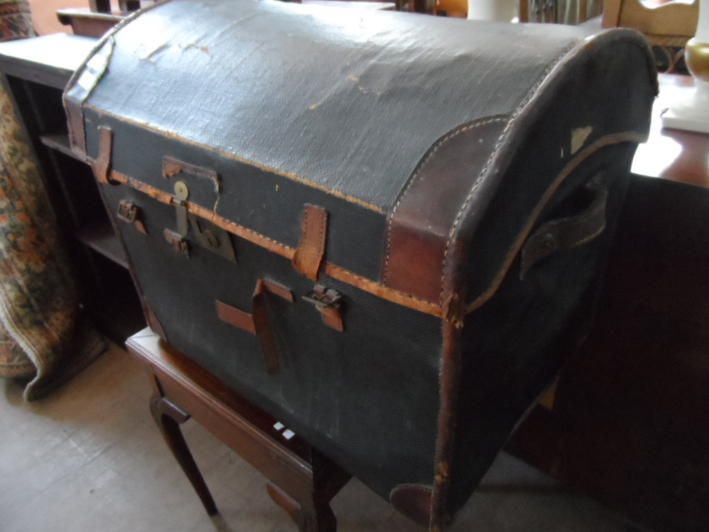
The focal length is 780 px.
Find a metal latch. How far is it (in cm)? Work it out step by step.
Position in the image: (181, 207)
Edges: (181, 181), (183, 236)
Size in pixels = √((183 − 181)² + (236 − 181)²) = 55 px
Real size ≈ 8.1 cm
Distance = focal length × real size / size in pixels = 780 × 8.1 / 55 = 114.9 cm
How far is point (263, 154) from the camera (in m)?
1.02
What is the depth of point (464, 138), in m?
0.90
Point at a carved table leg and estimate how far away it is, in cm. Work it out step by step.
Position in the image: (180, 447)
Edges: (156, 394), (212, 515)
Size in pixels = √((212 − 156)² + (515 − 394)²) = 133 px
Real size ≈ 27.8 cm
Distance = focal length × real size / size in pixels = 780 × 27.8 / 133 = 163.0 cm
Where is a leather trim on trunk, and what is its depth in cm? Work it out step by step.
Position in the image: (435, 207)
Edges: (397, 289), (479, 119)
Size in pixels = √((479 − 397)² + (289 − 119)²) = 189 px
Real size ≈ 21.4 cm
Distance = focal length × real size / size in pixels = 780 × 21.4 / 189 = 88.3 cm
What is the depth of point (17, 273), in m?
2.12
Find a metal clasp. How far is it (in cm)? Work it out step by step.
Position in the image: (327, 305)
Edges: (314, 286), (343, 330)
Size in pixels = √((343 − 314)² + (330 − 286)²) = 53 px
Real size ≈ 6.8 cm
Distance = focal length × real size / size in pixels = 780 × 6.8 / 53 = 100.1 cm
